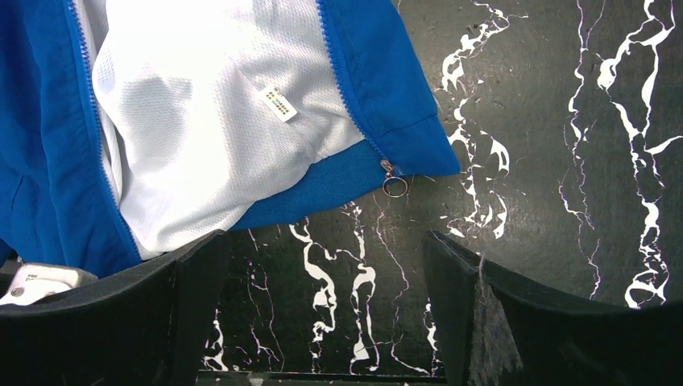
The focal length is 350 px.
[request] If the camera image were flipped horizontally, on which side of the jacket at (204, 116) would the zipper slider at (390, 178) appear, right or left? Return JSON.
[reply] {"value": "left"}
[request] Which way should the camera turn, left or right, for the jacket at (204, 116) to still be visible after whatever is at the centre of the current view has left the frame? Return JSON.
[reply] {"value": "left"}
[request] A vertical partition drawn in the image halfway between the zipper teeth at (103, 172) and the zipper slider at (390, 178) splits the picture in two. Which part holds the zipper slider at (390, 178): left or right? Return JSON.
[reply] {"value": "right"}
